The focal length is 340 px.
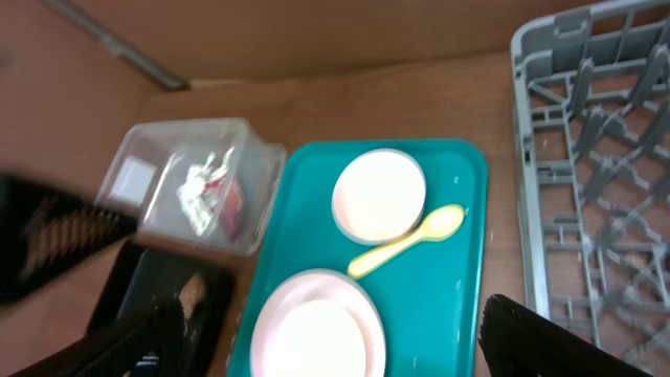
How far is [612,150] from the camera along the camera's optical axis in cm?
35.5

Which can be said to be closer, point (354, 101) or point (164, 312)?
point (164, 312)

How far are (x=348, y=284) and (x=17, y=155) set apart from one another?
732 mm

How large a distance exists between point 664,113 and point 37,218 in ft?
1.590

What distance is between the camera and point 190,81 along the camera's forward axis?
80.7 centimetres

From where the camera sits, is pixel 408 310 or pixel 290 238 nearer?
pixel 408 310

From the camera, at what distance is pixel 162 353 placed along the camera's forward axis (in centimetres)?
8.4

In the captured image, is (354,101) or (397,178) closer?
(397,178)

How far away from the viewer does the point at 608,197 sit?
34.2 cm

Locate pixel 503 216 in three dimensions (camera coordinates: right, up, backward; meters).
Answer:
(0.197, -0.034, -0.389)

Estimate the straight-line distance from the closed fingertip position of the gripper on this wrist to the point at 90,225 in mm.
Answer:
172

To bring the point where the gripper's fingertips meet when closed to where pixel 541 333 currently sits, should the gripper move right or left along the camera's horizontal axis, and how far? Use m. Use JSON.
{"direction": "right", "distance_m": 0.044}

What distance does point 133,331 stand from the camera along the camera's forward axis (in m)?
0.072

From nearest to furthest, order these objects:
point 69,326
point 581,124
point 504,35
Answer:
point 581,124 < point 504,35 < point 69,326

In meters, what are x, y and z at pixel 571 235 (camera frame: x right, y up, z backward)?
(0.241, -0.049, -0.339)

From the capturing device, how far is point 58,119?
73.5cm

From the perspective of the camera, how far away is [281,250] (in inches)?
20.10

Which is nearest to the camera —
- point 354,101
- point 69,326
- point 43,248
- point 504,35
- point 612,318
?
point 43,248

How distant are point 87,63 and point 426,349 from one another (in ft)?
2.960

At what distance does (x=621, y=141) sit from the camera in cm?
35.4

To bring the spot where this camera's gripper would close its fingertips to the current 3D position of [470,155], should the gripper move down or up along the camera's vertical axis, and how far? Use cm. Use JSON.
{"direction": "up", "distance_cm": 7.4}

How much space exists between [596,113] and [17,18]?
98.5 cm

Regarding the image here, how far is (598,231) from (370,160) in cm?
25.3

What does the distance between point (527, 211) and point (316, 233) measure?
11.06 inches

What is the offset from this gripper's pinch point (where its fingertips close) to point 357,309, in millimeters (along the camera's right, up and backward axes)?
(31, -114, -317)

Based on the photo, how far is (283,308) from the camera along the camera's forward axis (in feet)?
1.509

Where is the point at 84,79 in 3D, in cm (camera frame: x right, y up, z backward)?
(-56.7, 24.6, -77.0)
